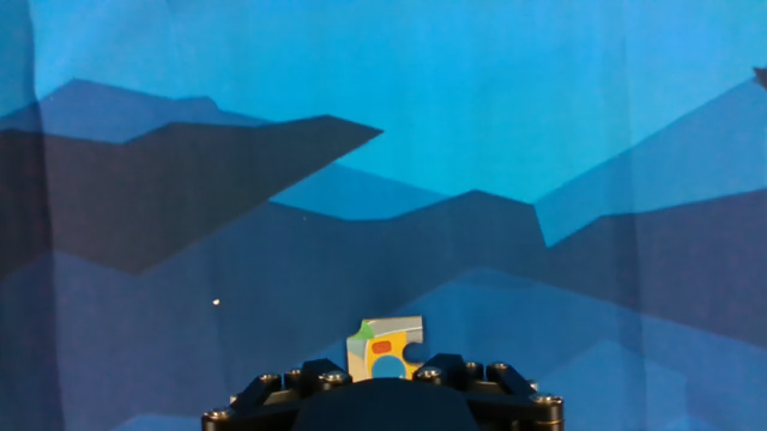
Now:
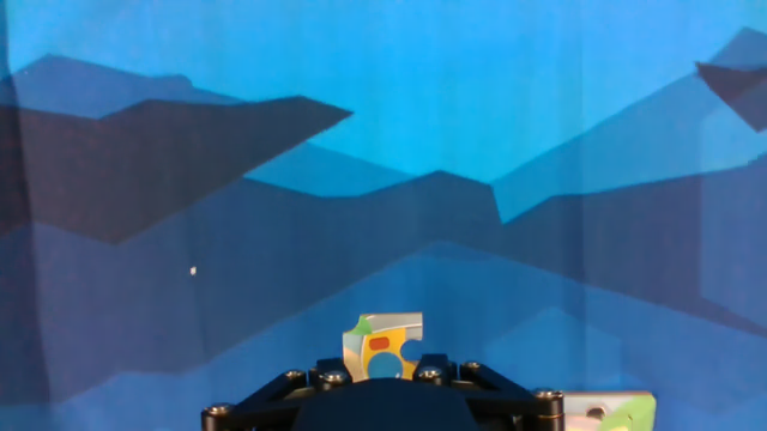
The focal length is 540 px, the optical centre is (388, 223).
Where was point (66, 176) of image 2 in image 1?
[88, 203]
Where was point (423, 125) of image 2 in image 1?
[457, 142]
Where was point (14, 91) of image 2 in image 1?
[40, 117]
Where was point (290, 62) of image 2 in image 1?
[317, 81]
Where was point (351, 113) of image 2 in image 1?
[381, 131]
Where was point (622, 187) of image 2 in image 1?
[678, 205]
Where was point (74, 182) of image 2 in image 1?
[96, 209]
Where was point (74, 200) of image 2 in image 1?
[96, 228]
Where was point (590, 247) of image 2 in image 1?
[645, 272]
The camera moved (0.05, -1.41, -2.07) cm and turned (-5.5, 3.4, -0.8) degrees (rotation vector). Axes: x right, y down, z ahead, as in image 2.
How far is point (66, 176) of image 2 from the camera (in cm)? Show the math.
Same point in image 1: (88, 203)
Lens distortion: small
With the camera's turn undone = (88, 203) rotated by (5.5, -3.4, 0.8) degrees = (42, 144)
Parallax in y = 144 - 176 = -32 px
Pixels from centre = 144 - 223 = -79 px
Depth = (focal length * move down - pixels from centre * move ahead) / parallax = (540 * (-1.41) - (-79) * (-2.07)) / (-32) = (-761.4 - 163.53) / (-32) = -924.93 / (-32) = 28.9 cm
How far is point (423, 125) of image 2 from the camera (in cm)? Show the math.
Same point in image 1: (457, 142)
Lens distortion: small
With the camera's turn undone = (457, 142) rotated by (5.5, -3.4, 0.8) degrees = (427, 89)
Parallax in y = 89 - 125 = -36 px
Pixels from centre = 89 - 223 = -134 px
Depth = (focal length * move down - pixels from centre * move ahead) / parallax = (540 * (-1.41) - (-134) * (-2.07)) / (-36) = (-761.4 - 277.38) / (-36) = -1038.78 / (-36) = 28.9 cm
